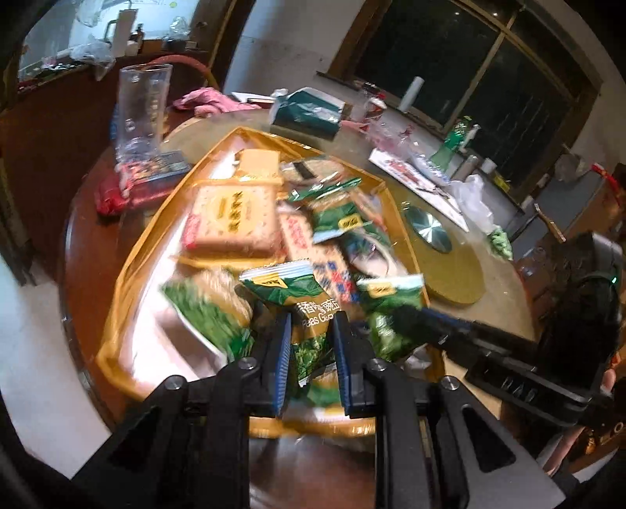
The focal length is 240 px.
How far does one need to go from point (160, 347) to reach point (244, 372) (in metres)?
0.088

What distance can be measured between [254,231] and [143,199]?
167mm

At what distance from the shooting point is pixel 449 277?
34.6cm

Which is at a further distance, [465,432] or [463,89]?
[463,89]

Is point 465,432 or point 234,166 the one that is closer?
point 465,432

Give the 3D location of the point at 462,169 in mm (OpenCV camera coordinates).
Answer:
(602, -355, 774)

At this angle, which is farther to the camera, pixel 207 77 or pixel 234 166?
pixel 207 77

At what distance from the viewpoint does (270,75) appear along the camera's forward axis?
1387 mm

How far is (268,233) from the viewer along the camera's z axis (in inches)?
6.37

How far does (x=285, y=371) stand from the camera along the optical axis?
0.087m

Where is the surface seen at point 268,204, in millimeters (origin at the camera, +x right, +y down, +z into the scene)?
(-32, -41, 179)

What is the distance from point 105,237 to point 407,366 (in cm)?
31.1

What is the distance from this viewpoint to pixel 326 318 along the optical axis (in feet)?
0.401

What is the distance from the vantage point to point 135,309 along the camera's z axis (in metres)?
0.122

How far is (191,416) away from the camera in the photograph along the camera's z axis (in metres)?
0.062

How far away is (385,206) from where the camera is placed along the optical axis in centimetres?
30.7

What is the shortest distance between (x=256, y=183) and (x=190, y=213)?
2.47 inches

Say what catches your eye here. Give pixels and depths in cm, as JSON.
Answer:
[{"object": "green pea snack packet", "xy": [303, 313], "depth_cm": 12.1}]
